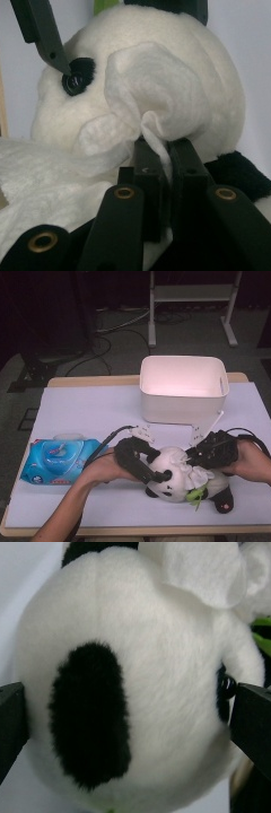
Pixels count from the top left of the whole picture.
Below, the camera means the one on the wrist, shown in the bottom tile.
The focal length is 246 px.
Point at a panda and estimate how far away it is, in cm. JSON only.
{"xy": [133, 689], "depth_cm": 8.1}
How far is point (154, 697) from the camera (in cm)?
8.2
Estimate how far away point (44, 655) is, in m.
0.088
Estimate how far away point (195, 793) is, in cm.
11.8
